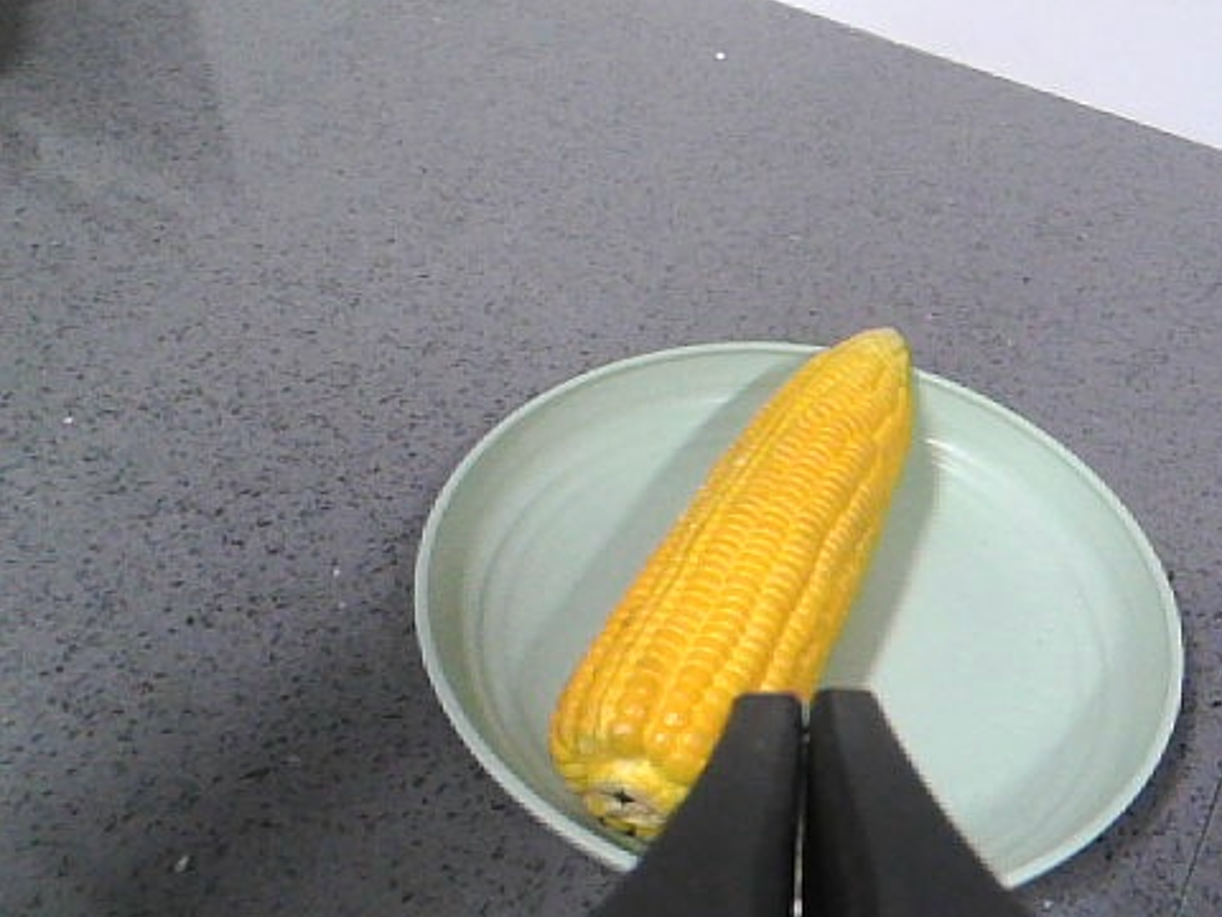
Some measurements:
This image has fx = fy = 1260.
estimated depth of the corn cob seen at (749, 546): 11.6 in
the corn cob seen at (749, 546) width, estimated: 1.9 in
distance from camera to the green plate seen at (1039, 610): 12.9 in
